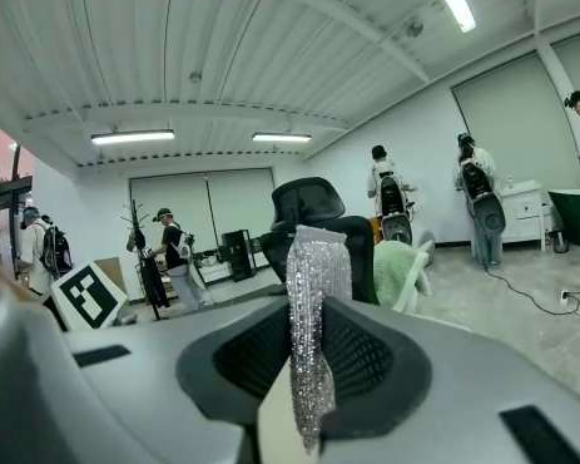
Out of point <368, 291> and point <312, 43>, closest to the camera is point <368, 291>.
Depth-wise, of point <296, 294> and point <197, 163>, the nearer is point <296, 294>.
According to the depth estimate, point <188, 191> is 3.9 meters from the camera.
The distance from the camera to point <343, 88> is 2.3 meters.
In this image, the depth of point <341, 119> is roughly 3.4 meters.
